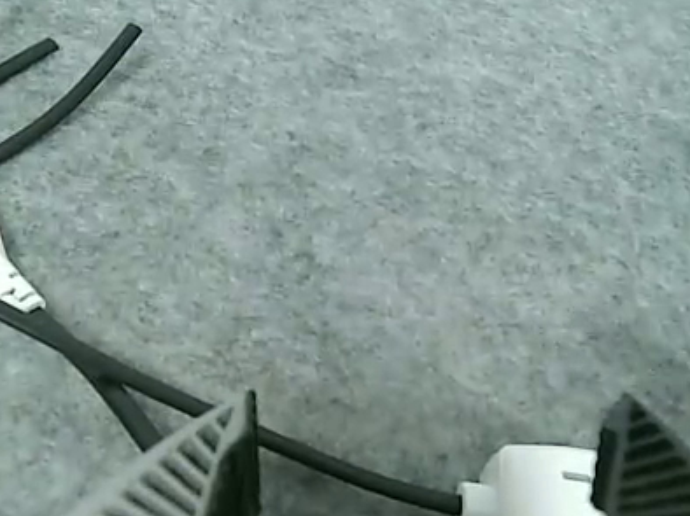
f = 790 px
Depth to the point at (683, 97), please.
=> It's 277 mm away.
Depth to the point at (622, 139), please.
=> It's 257 mm away.
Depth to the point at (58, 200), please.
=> It's 196 mm away.
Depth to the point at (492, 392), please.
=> It's 194 mm away.
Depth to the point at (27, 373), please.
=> It's 169 mm away.
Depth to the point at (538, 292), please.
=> It's 214 mm away.
